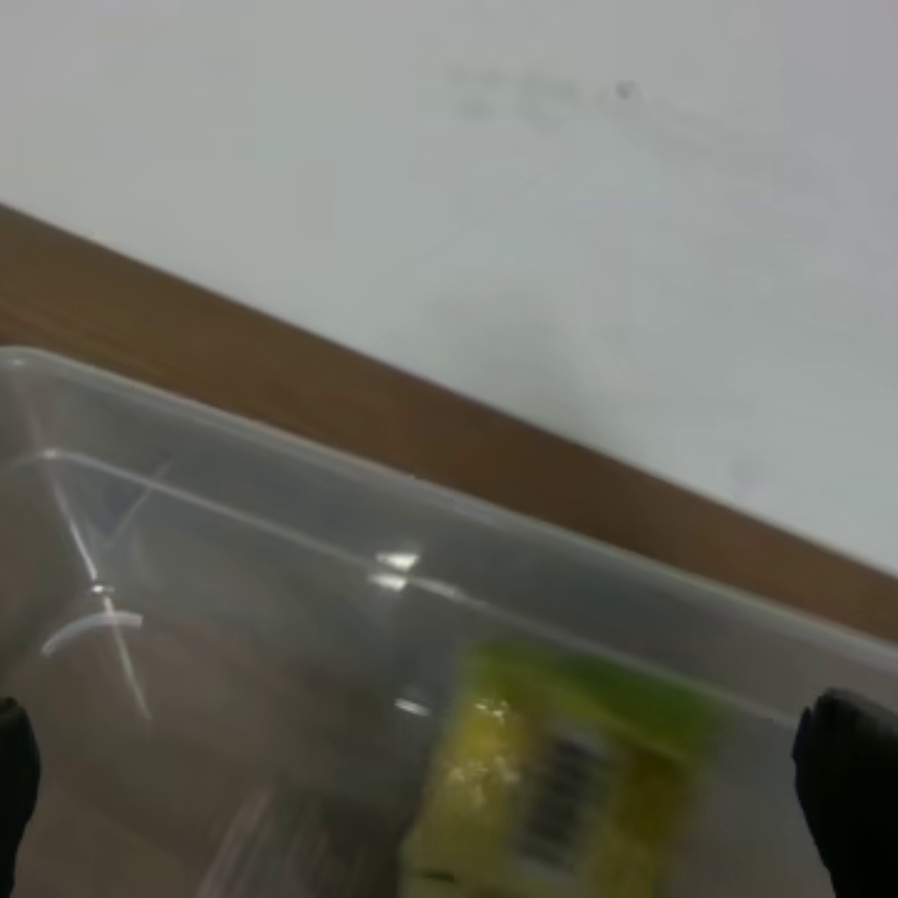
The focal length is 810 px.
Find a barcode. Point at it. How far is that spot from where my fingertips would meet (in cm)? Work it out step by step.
Where the fingertips would meet: pixel (412, 737), depth ≈ 9.5 cm
Barcode: pixel (572, 769), depth ≈ 19.1 cm
Forward = object depth − fingertip depth = 19.1 − 9.5 = 9.6 cm
Right of the fingertips ≈ 3.7 cm
Down from the fingertips ≈ 4.1 cm
Total distance = √(forward² + right² + down²) = √(9.6² + 3.7² + 4.1²) = 11.1 cm
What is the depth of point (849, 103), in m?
0.22
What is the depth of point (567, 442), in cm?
34.2
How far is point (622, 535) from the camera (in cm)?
31.3
